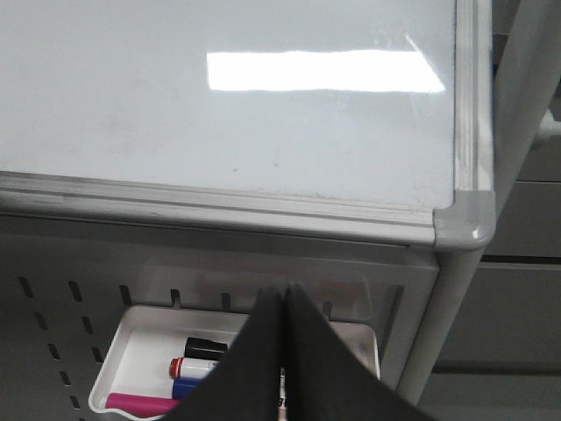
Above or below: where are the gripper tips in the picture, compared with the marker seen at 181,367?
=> above
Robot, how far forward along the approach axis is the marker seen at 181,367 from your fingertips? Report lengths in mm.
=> 159 millimetres
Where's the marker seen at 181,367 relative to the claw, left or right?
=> left
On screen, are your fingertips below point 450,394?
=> no
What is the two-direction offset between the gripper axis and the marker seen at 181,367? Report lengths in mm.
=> left: 74 millimetres / down: 157 millimetres
